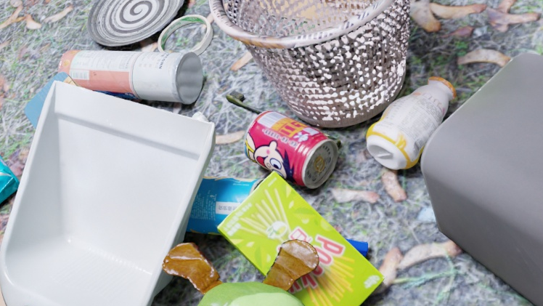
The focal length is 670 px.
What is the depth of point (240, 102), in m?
0.838
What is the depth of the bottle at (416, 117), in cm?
73.1
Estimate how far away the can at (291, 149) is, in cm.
77.5
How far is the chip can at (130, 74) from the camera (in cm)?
96.2
